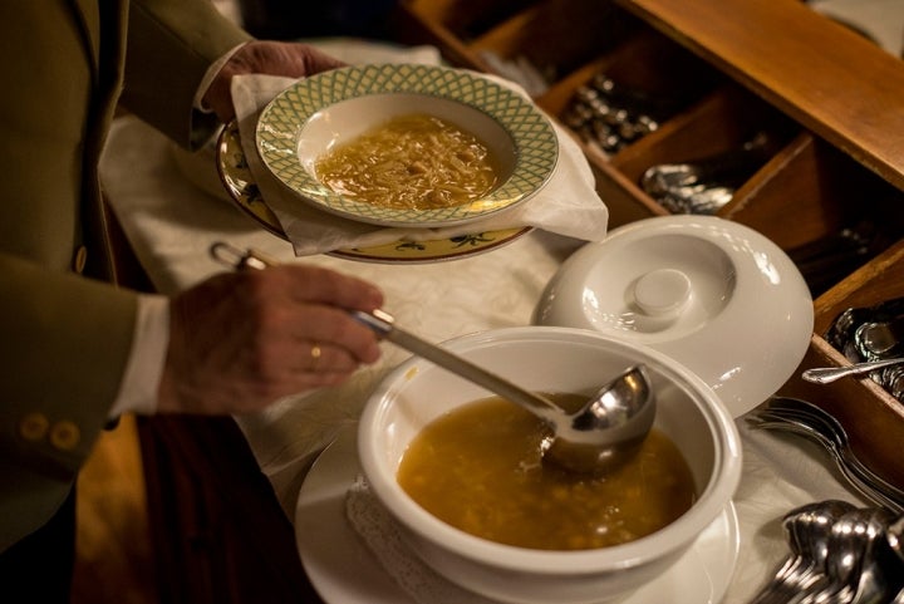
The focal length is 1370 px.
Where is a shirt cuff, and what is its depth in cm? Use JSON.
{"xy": [145, 358], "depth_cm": 84.9}
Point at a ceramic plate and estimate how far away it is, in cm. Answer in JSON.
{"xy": [382, 253], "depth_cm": 98.2}
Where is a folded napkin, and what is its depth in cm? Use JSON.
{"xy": [334, 230], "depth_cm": 98.9}
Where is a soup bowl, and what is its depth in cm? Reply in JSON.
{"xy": [399, 97], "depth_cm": 114.5}
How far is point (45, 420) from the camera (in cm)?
85.4
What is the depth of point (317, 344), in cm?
85.0
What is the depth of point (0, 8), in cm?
93.4
